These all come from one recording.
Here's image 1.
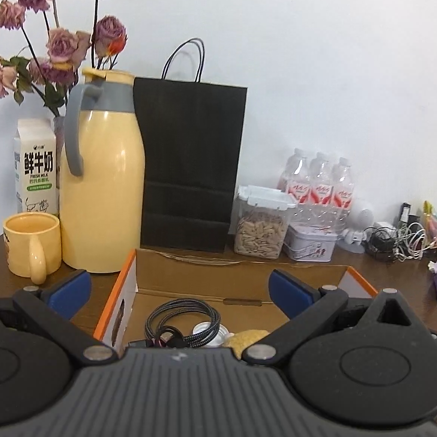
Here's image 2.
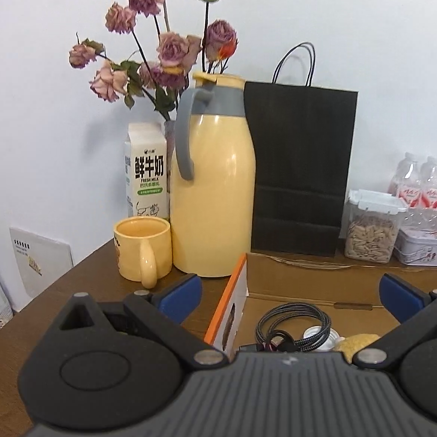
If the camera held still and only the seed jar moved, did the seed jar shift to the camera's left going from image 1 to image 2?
no

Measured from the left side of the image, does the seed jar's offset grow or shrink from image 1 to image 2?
grow

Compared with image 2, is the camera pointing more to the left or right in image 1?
right

